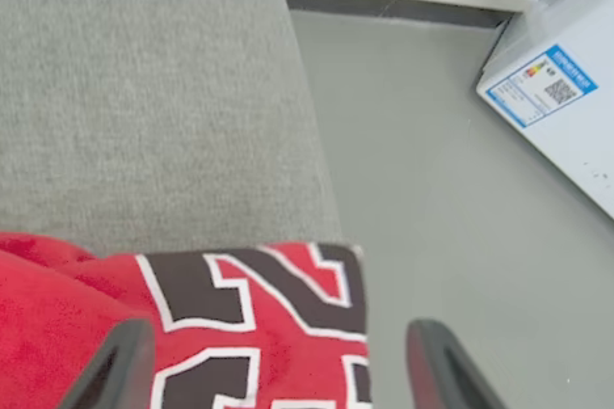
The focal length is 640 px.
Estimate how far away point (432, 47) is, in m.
0.777
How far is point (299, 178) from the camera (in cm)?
24.6
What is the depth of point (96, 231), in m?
0.202
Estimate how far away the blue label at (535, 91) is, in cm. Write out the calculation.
Physical size ≈ 9.7 cm
Opposite edges: (505, 112), (578, 64)
Size in the image = sqrt((578 - 505)^2 + (112 - 64)^2) = 87 px
Distance from the camera = focal length * physical size / size in the image = 640 * 9.7 / 87 = 71.4 cm
